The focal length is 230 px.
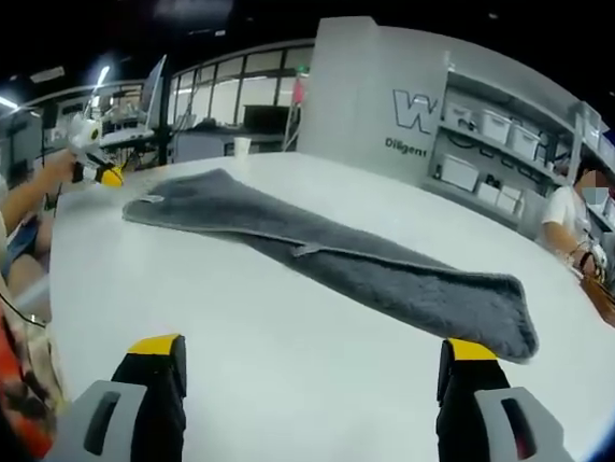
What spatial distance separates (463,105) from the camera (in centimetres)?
179.0

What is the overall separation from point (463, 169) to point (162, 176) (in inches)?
91.86

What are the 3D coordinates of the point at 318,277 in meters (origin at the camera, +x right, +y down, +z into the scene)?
(0.013, 0.054, 0.264)

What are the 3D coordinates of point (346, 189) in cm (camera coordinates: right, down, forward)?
(11.8, -12.6, 66.9)

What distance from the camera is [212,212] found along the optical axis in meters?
0.358

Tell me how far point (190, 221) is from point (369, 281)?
275mm

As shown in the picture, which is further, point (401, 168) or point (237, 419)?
point (401, 168)

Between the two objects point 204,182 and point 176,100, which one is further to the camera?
point 176,100

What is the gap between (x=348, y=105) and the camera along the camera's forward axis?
97.34 inches

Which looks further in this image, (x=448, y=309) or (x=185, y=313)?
(x=448, y=309)

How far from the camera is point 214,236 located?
0.313 meters

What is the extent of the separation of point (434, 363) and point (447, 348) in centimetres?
12.1

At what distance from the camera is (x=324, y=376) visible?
0.500ft

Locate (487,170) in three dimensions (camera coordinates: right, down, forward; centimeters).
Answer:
(201.9, -69.4, 190.1)

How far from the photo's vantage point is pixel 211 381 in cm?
13.0

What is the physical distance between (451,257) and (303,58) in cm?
401.7

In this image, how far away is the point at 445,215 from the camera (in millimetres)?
640

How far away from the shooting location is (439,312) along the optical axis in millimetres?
218

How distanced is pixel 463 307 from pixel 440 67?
2881 millimetres

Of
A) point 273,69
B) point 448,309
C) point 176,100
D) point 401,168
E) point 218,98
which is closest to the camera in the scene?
point 448,309

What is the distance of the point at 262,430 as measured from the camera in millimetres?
104

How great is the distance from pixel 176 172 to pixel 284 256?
532 millimetres

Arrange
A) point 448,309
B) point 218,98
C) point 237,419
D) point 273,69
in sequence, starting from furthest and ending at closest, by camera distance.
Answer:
1. point 218,98
2. point 273,69
3. point 448,309
4. point 237,419
